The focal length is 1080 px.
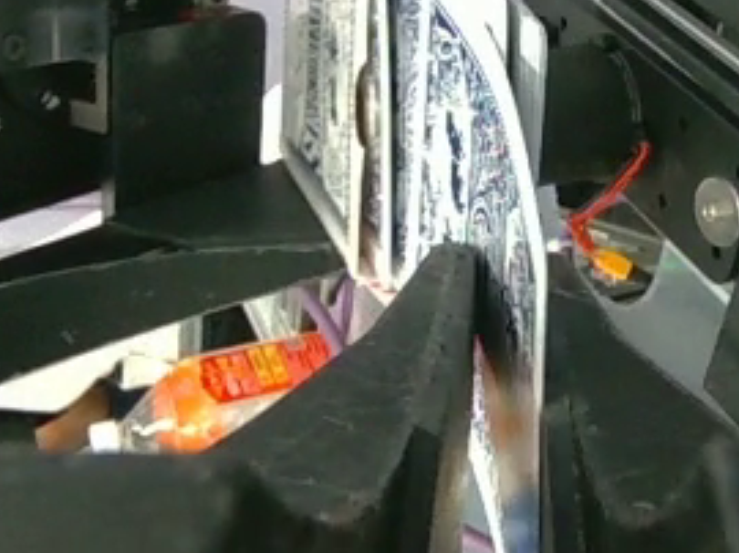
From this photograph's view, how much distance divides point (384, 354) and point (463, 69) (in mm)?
61

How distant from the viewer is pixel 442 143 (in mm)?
163

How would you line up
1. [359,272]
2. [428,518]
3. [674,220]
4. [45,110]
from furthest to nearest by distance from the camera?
[674,220]
[45,110]
[359,272]
[428,518]

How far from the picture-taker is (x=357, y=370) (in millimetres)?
100

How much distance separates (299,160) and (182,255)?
0.127 feet

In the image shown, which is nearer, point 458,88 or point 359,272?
point 458,88

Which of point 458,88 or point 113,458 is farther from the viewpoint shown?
point 458,88

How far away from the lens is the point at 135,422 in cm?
88.6

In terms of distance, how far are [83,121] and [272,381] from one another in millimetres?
655

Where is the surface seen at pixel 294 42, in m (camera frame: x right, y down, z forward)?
(-0.017, -0.054, 0.248)

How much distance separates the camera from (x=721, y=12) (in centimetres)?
42.6

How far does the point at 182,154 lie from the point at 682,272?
0.982ft

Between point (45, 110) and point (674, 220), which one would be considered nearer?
point (45, 110)

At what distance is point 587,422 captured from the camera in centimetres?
8.6

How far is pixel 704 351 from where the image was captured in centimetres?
48.0

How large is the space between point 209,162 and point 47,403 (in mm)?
309

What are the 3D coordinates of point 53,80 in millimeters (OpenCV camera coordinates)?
(-64, -41, 228)

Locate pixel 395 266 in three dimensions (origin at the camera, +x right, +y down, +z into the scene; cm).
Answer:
(0.5, -0.2, 18.9)

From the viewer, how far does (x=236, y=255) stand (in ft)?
0.75

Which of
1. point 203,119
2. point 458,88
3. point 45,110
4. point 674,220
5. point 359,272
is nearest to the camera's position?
point 458,88

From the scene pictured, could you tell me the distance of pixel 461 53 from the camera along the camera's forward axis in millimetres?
152

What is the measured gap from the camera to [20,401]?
52.2 cm

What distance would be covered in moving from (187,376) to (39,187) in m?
0.65
